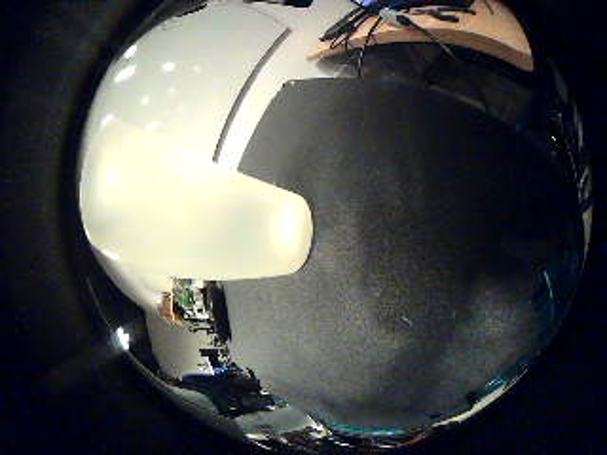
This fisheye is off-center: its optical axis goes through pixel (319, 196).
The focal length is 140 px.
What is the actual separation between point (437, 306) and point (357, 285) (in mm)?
41

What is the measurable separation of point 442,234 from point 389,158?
0.153 feet

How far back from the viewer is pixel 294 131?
0.19 metres

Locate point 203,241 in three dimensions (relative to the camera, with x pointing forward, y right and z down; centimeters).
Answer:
(4.8, -5.6, 2.0)

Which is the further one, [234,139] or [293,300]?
[234,139]

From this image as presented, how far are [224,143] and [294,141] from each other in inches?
27.12

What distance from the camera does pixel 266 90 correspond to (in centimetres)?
52.3

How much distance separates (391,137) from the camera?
0.252 feet

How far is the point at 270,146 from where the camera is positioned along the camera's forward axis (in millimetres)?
262

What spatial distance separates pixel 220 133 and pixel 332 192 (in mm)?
791

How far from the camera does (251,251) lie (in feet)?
0.21

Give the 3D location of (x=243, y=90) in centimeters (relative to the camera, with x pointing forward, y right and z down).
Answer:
(48.5, -40.2, -48.4)

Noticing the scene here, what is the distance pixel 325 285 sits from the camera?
0.275 feet

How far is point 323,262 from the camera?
8.9 centimetres

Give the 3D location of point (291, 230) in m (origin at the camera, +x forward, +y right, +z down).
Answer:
(0.085, -0.025, 0.020)

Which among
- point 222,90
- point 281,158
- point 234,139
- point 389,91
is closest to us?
point 389,91

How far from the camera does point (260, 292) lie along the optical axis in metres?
0.15

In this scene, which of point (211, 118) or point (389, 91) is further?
point (211, 118)

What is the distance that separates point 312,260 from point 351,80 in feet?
0.57

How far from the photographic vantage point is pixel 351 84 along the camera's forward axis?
121 millimetres

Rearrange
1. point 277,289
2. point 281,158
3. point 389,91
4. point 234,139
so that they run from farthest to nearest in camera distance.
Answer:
point 234,139, point 281,158, point 277,289, point 389,91

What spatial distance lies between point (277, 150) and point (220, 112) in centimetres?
60.3

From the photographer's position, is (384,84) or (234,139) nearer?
(384,84)
